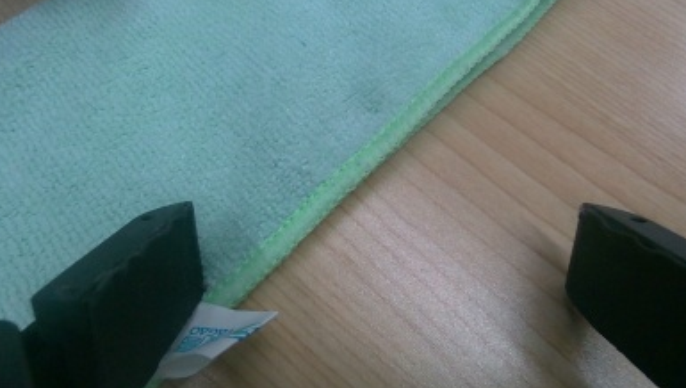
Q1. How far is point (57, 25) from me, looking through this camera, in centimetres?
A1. about 12.9 cm

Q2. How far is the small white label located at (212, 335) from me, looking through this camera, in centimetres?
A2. about 7.9 cm

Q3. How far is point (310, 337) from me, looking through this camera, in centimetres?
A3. about 9.5 cm

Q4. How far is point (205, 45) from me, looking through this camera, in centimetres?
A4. about 11.5 cm

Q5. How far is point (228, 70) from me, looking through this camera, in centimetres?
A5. about 10.6 cm

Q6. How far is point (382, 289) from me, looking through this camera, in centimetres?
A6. about 9.9 cm

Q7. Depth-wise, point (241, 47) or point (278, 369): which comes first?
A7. point (278, 369)

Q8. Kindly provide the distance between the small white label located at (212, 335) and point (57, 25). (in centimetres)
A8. about 11.9 cm

